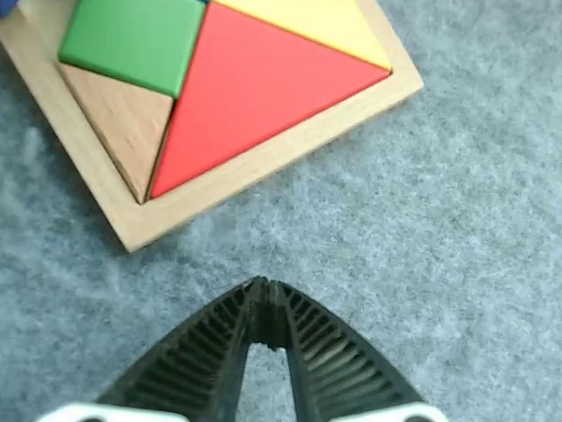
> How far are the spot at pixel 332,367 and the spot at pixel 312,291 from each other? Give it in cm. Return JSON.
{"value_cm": 5.6}
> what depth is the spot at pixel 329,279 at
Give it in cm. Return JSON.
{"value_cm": 14.5}
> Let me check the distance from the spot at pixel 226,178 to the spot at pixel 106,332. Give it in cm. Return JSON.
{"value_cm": 5.8}
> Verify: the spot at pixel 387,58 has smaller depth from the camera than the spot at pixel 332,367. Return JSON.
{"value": false}
